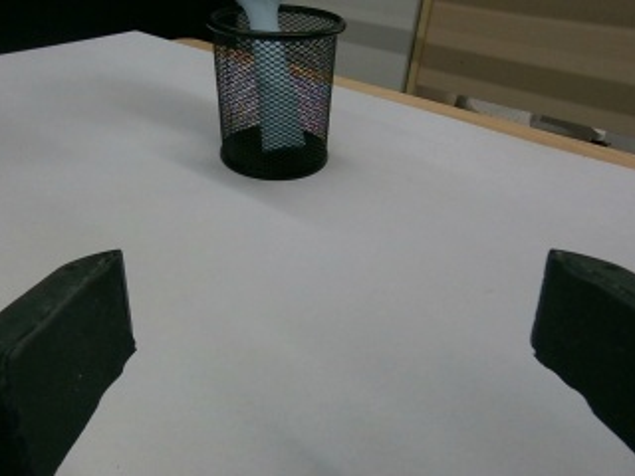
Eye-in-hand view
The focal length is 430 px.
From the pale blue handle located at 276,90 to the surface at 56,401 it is 237 millimetres.
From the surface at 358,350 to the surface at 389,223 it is 104 millimetres.
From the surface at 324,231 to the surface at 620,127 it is 1330 millimetres.
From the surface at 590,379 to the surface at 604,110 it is 1437 millimetres.
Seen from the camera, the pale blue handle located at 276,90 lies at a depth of 269 millimetres.
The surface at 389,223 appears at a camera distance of 274 millimetres.
